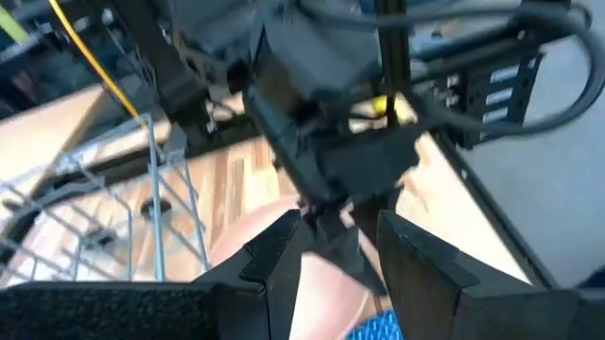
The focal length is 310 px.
**How far back from the lens is the spot at pixel (538, 147)?**
~1177 millimetres

**How far back from the lens is the spot at pixel (208, 127)?**
~557 millimetres

**How far is the spot at pixel (470, 74) to the spot at pixel (508, 212)?**
~752 millimetres

**Kindly provide the distance between the spot at pixel (127, 300) and the spot at pixel (202, 45).**
~229 millimetres

**Are the camera and the spot at pixel (202, 45) separated by more than 500 millimetres? Yes or no?**
no

**Can you tell me whether the spot at pixel (127, 300) or the spot at pixel (470, 74) is closer to the camera?**
the spot at pixel (127, 300)

**how far the spot at pixel (208, 127) from the spot at pixel (538, 147)**
~1247 millimetres

